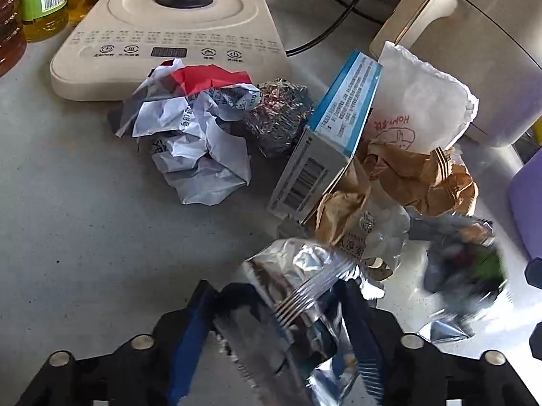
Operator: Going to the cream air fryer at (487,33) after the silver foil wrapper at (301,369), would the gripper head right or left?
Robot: Right.
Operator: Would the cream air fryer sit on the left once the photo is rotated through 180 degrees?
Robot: Yes.
